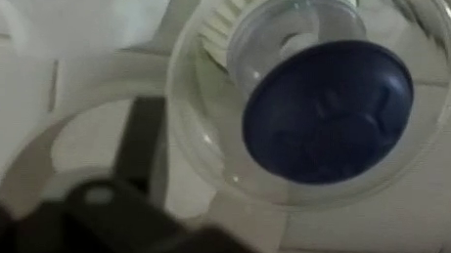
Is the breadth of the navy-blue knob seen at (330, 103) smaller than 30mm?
no
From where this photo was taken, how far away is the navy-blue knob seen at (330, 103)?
224mm
